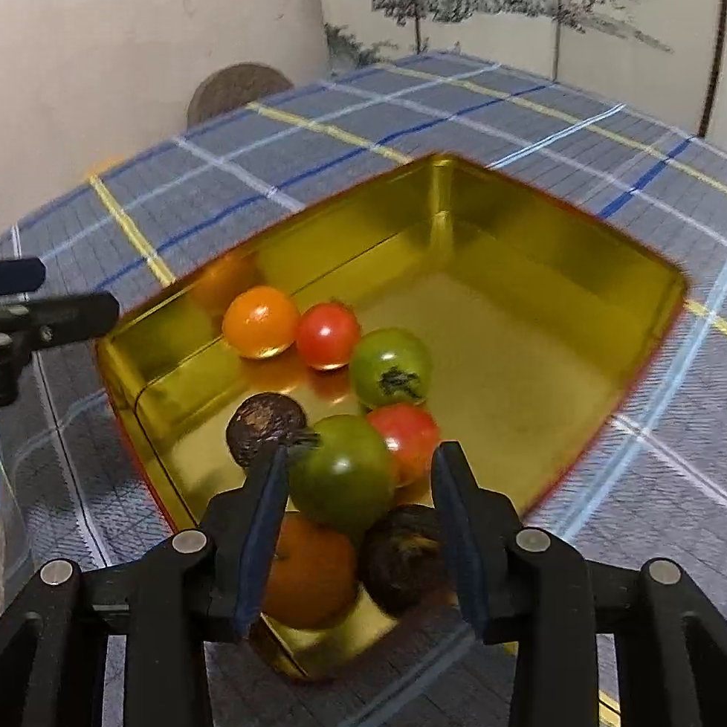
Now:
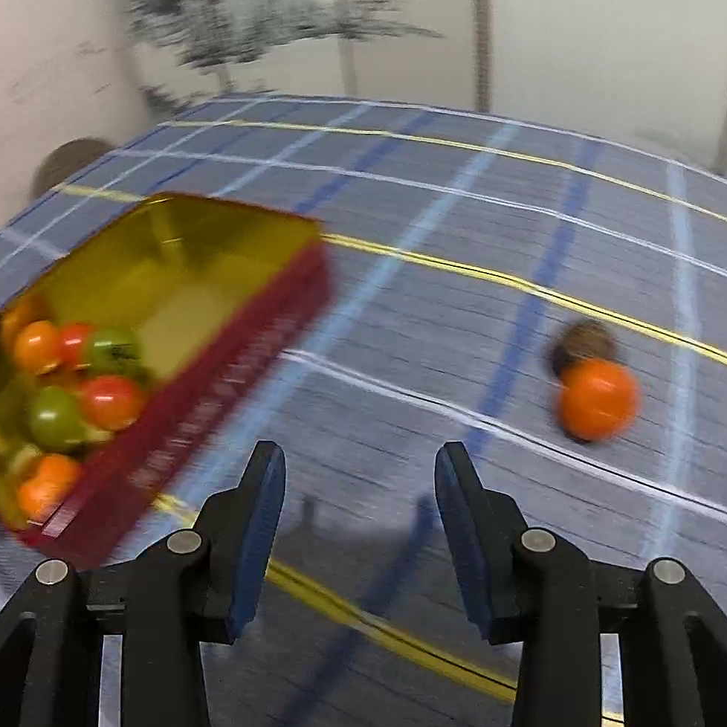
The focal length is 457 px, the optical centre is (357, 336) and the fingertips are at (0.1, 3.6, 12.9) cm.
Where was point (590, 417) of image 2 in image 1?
out of view
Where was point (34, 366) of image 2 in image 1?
[246, 346]
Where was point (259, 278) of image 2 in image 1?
[549, 294]
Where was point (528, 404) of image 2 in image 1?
out of view
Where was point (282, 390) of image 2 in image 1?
[610, 469]
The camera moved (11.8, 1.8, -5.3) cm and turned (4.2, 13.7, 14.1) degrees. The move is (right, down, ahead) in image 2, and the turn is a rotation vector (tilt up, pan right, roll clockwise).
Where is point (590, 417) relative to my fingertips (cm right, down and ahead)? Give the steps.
In image 1: out of view, so can't triangulate
Estimated depth ~ 18.2 cm
Right of the camera ~ 10.3 cm
Down from the camera ~ 3.6 cm
Offset = (right, down, depth) - fingertips = (10.3, 3.6, 18.2) - (0.1, 3.6, 12.9) = (10.2, 0.0, 5.3) cm
Between the fingers? no
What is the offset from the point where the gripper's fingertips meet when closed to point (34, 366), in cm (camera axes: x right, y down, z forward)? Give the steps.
In image 1: (246, 346)
Lens distortion: too large to triangulate
Estimated depth ~ 24.8 cm
Right of the camera ~ -21.5 cm
Down from the camera ~ 2.0 cm
Offset = (right, down, depth) - fingertips = (-21.5, 2.0, 24.8) - (0.1, 3.6, 12.9) = (-21.6, -1.6, 11.9) cm
Between the fingers? no
